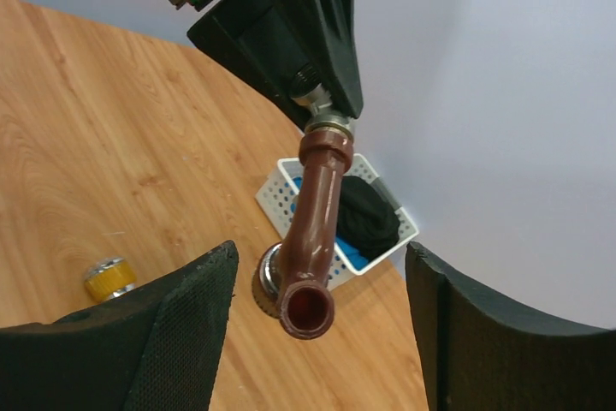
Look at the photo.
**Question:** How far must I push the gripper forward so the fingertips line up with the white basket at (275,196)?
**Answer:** The white basket is 0.292 m ahead.

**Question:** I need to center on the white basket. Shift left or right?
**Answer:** From what I can see, left.

